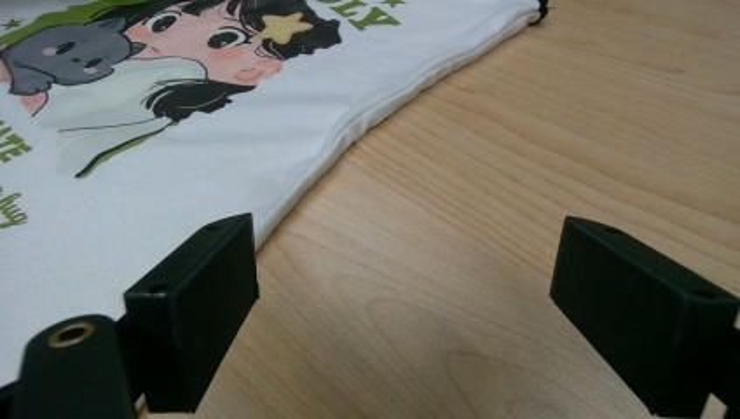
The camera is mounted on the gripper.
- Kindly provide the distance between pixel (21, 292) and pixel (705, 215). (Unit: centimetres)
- Approximately 25.5 cm.
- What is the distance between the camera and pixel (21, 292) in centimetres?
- Pixel (21, 292) sits about 12.4 cm away.
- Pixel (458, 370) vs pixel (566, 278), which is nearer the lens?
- Pixel (566, 278) is nearer the lens.
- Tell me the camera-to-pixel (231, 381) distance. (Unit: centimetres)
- Roughly 11.1 cm from the viewpoint.
